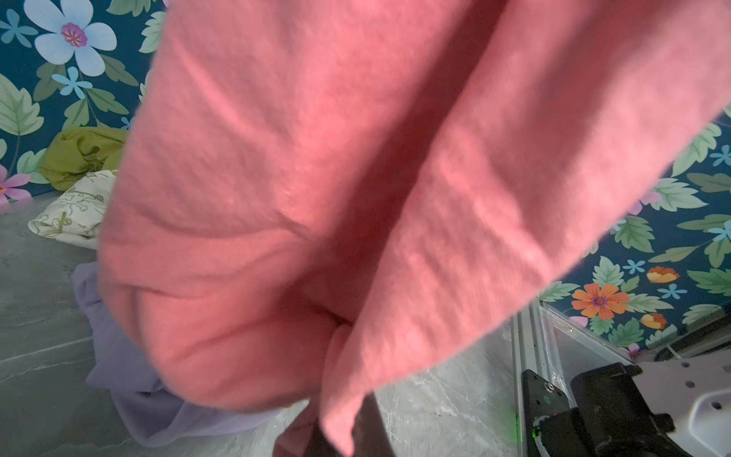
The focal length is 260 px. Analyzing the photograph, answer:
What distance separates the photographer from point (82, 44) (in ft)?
1.105

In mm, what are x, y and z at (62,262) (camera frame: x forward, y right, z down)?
(304, -346, 35)

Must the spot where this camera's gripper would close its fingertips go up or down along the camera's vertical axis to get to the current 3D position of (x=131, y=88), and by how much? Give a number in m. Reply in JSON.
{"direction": "up", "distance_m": 0.263}

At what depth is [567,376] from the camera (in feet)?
1.496

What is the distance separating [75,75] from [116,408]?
40.0 cm

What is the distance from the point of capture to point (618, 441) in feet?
0.790

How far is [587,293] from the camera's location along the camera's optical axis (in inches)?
21.29

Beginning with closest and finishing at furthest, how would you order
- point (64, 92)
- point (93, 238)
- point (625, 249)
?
point (93, 238), point (64, 92), point (625, 249)

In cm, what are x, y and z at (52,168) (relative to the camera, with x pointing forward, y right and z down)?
(36.0, -42.4, -8.4)

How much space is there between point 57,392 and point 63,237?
16.3cm

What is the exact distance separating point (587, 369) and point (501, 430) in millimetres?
278

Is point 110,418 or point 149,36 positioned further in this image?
point 149,36

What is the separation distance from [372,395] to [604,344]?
2.479ft

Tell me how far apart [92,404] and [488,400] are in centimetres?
46.4

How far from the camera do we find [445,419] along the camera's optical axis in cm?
32.8

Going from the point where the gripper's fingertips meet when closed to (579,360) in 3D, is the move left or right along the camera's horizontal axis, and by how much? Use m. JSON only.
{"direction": "right", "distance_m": 0.441}

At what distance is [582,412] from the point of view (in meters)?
0.282

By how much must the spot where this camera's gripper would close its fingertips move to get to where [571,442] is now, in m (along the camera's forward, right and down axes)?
(0.225, 0.276, 0.196)

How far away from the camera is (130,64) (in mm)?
389

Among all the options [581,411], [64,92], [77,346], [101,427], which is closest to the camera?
[101,427]

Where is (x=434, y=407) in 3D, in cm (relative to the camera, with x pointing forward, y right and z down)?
(33.4, 10.8, 21.7)

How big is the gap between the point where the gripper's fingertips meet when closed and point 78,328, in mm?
336

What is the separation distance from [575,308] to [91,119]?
959 mm

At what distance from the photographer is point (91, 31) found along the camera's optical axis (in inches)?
13.33

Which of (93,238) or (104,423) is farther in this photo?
(93,238)

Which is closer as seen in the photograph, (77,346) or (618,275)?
(77,346)

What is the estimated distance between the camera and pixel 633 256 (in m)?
0.479
